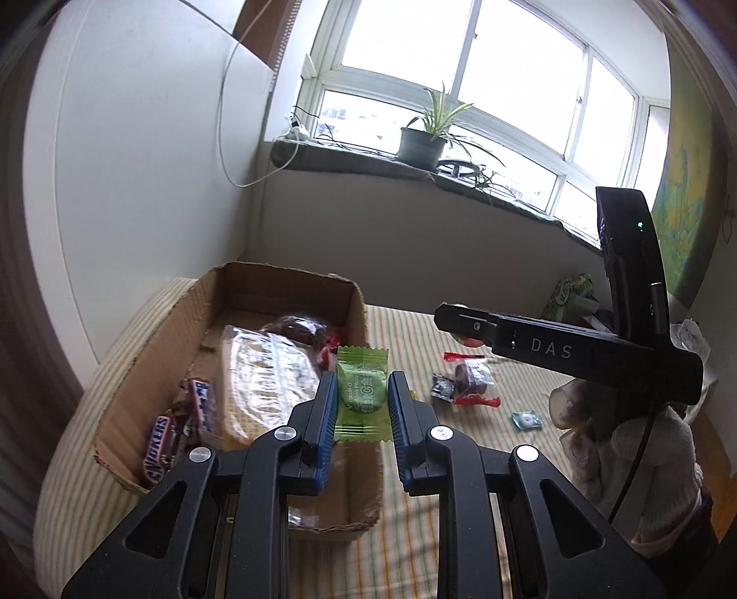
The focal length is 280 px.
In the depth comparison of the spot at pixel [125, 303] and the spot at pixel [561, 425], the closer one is the spot at pixel [561, 425].
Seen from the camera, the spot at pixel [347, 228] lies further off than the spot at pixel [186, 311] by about 0.536 m.
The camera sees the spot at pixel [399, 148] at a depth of 0.772 m.
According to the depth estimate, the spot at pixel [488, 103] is 1.193 m from the camera.
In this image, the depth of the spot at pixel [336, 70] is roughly 1.049 m.
